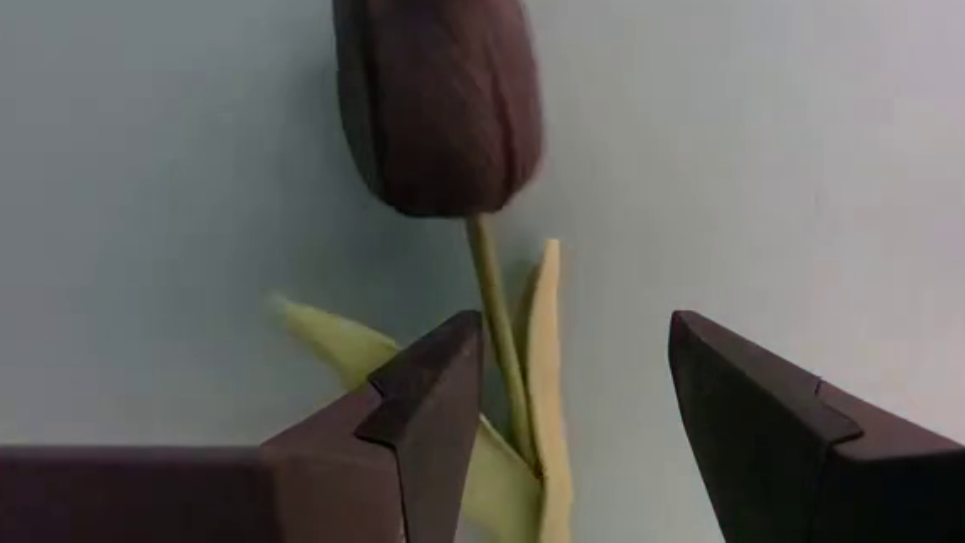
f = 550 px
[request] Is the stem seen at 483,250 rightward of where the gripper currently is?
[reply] No.
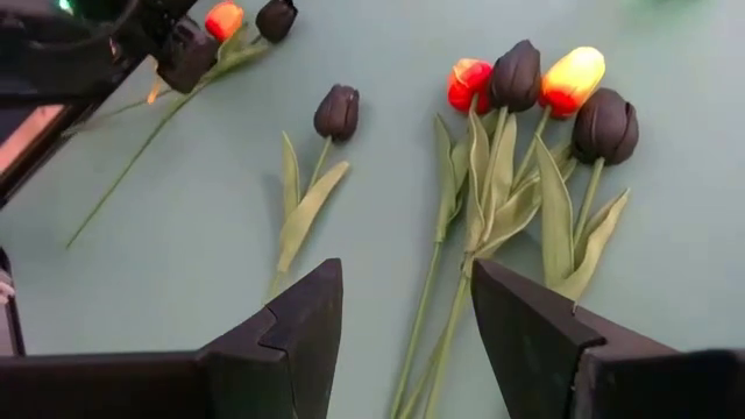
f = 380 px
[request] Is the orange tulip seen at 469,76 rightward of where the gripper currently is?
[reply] Yes.
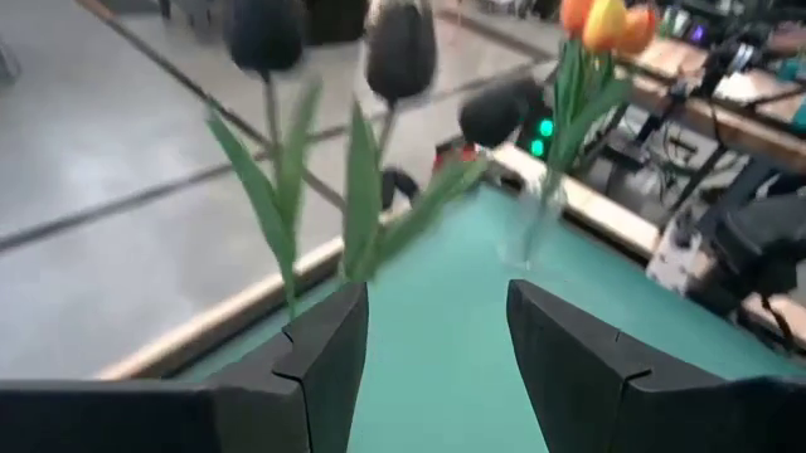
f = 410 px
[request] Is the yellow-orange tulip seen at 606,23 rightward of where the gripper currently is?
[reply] Yes.
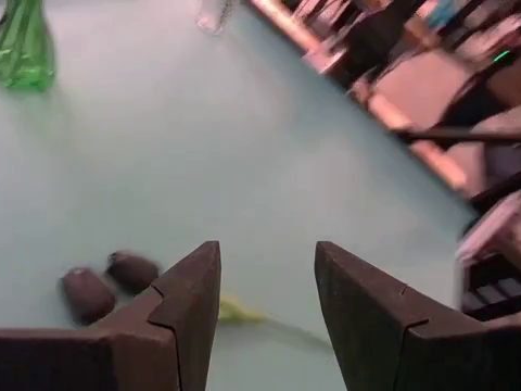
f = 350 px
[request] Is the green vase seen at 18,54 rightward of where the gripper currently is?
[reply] No.
